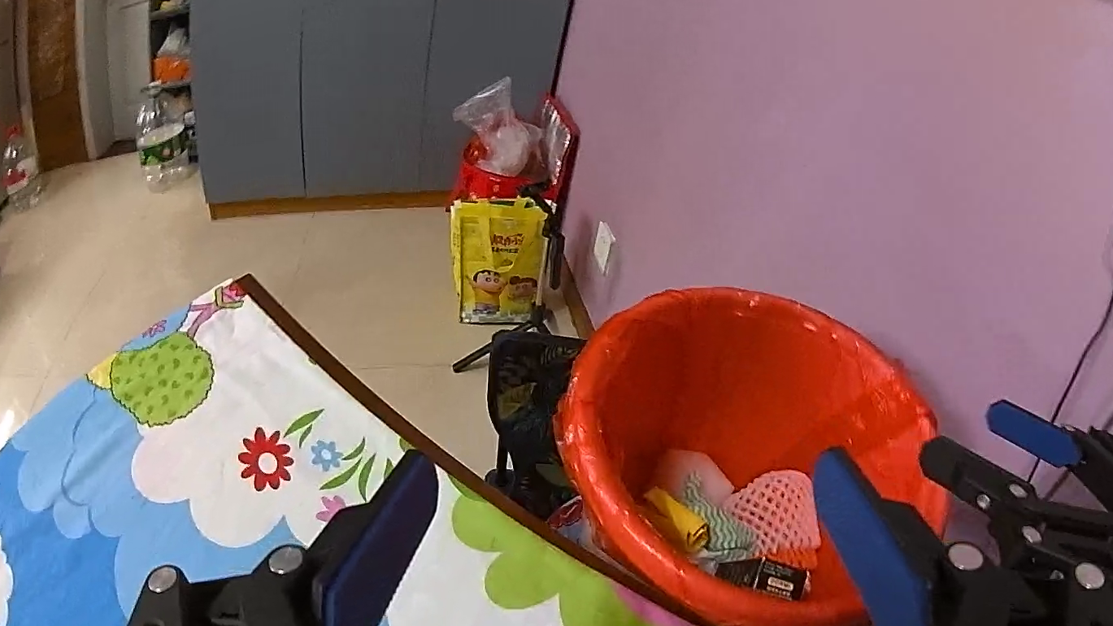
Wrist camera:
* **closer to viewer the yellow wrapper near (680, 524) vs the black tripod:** the yellow wrapper
